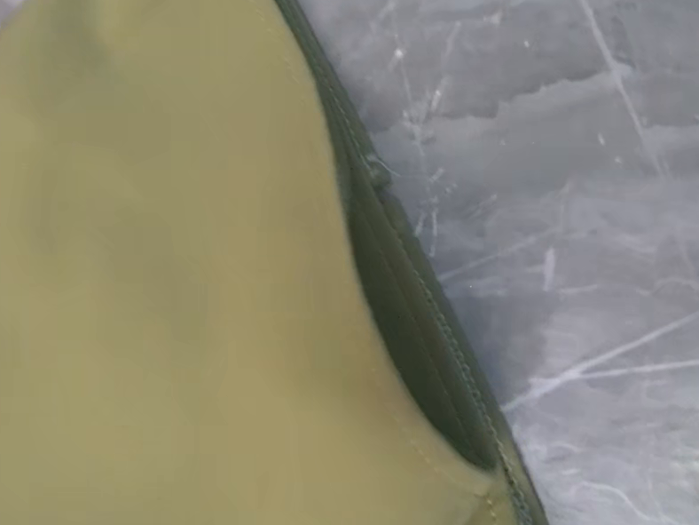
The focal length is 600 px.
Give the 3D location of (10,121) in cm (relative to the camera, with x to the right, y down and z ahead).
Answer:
(-11.2, -4.5, 21.0)

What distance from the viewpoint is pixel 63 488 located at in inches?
8.22

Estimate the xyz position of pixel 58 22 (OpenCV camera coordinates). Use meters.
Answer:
(-0.093, -0.073, 0.200)

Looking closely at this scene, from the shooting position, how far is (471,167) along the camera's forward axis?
171mm

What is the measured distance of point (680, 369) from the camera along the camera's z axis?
0.152m

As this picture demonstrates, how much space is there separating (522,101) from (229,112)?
0.290ft

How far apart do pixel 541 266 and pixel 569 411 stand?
3.8cm

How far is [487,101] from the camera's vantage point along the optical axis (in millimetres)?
168

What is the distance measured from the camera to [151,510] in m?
0.198

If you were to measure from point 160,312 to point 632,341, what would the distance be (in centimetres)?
14.0

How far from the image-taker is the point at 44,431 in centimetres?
21.0

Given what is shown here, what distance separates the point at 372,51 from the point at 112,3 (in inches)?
3.34

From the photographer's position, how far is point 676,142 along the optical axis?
15.1cm

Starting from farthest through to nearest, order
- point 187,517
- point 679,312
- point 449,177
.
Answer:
1. point 187,517
2. point 449,177
3. point 679,312

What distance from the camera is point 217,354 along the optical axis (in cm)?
18.9

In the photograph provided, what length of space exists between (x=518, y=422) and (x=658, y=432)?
37 mm

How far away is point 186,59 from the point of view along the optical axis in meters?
0.189

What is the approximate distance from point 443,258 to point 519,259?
0.022 m

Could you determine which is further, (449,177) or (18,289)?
(18,289)

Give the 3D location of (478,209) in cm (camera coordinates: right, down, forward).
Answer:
(3.8, -1.5, 17.0)

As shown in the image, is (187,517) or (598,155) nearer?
(598,155)

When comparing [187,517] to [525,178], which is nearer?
[525,178]

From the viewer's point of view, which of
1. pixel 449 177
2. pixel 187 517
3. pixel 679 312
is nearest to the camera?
pixel 679 312
